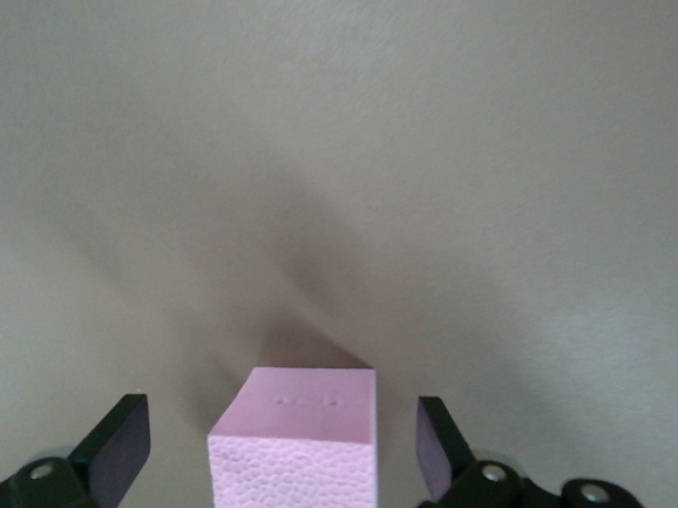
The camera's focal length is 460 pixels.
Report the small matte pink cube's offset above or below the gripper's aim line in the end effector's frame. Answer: 0.8 cm down
